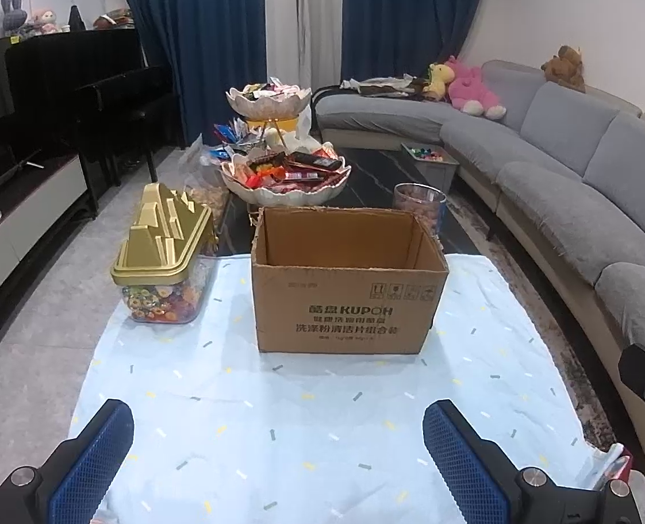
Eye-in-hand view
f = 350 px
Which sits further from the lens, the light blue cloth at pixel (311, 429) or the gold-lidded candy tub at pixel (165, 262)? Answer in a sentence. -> Between the gold-lidded candy tub at pixel (165, 262) and the light blue cloth at pixel (311, 429), the object deeper in the scene is the gold-lidded candy tub.
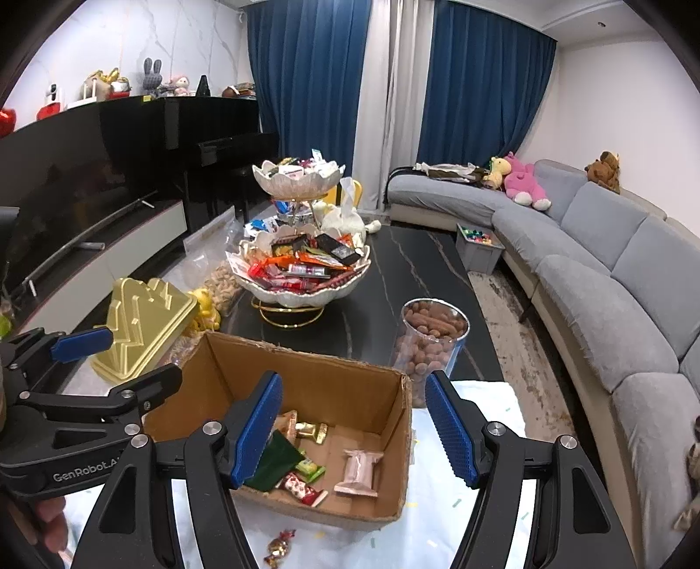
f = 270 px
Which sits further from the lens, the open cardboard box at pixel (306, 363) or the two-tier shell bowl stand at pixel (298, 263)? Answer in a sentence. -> Between the two-tier shell bowl stand at pixel (298, 263) and the open cardboard box at pixel (306, 363), the object deeper in the scene is the two-tier shell bowl stand.
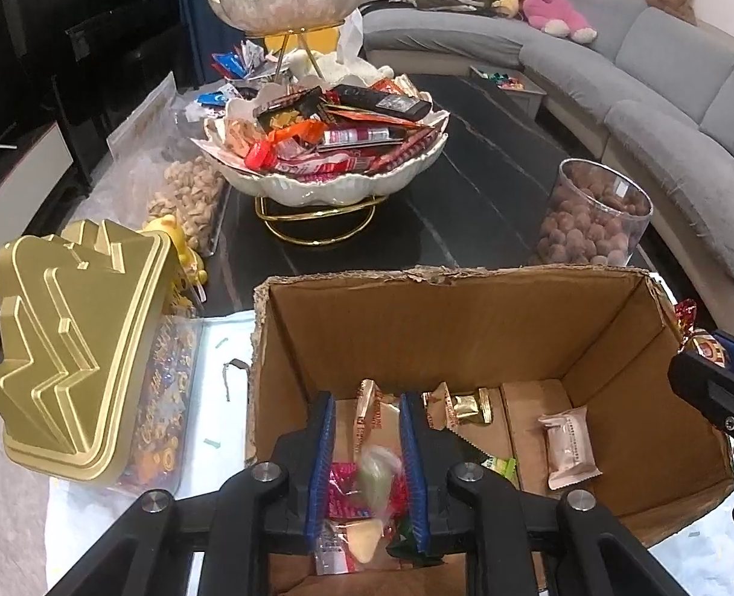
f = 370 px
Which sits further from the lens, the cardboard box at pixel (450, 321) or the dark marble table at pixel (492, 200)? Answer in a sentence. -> Between the dark marble table at pixel (492, 200) and the cardboard box at pixel (450, 321), the object deeper in the scene is the dark marble table.
